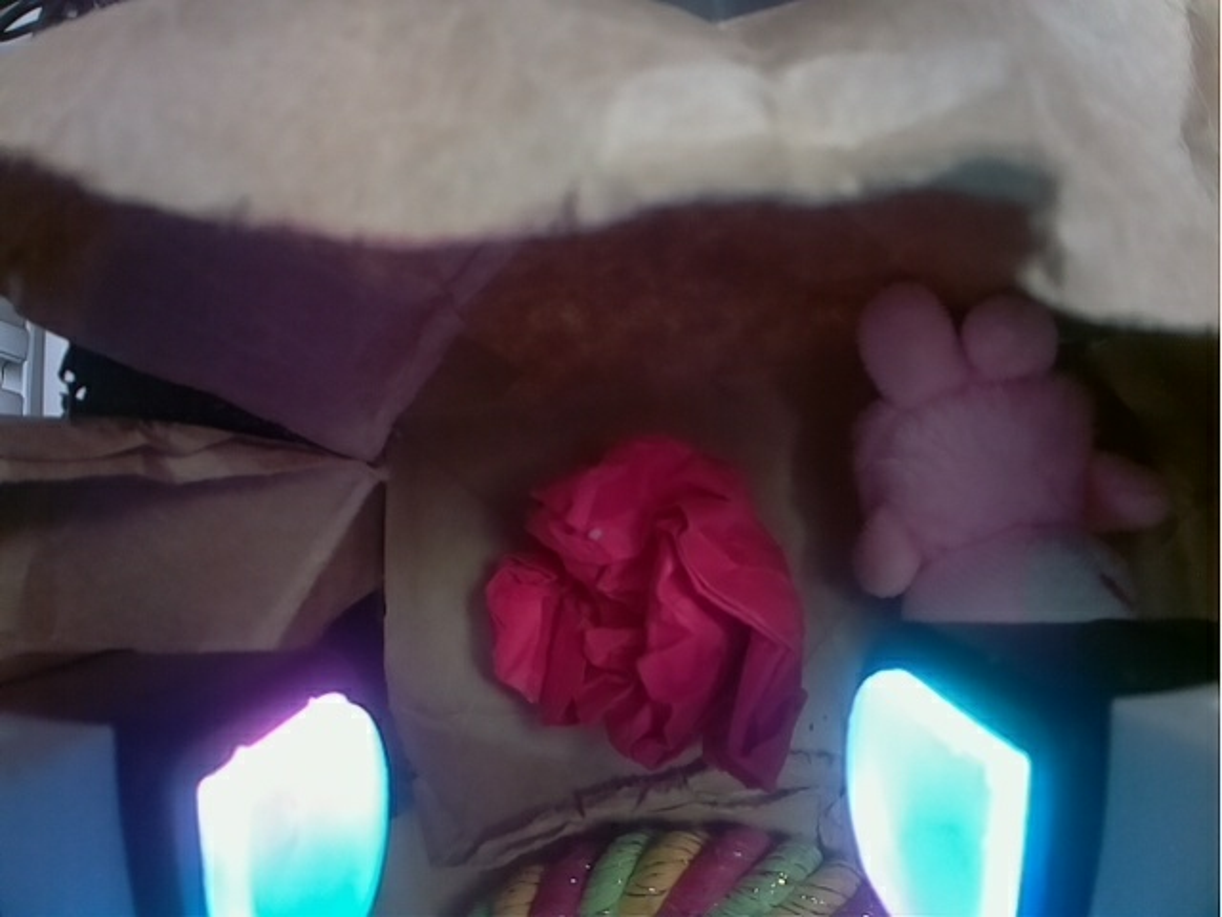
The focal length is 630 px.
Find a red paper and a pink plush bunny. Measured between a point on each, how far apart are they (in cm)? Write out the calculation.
Red paper: pixel (663, 631), depth ≈ 10.0 cm
Pink plush bunny: pixel (986, 486), depth ≈ 11.6 cm
Gap across the image ≈ 6.7 cm
Depth gap = 11.6 - 10.0 = 1.6 cm
Total distance = sqrt(gap across the image^2 + depth gap^2) = sqrt(6.7^2 + 1.6^2) = 6.9 cm
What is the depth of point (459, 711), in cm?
13.7
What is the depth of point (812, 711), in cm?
14.2
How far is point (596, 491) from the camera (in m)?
0.10
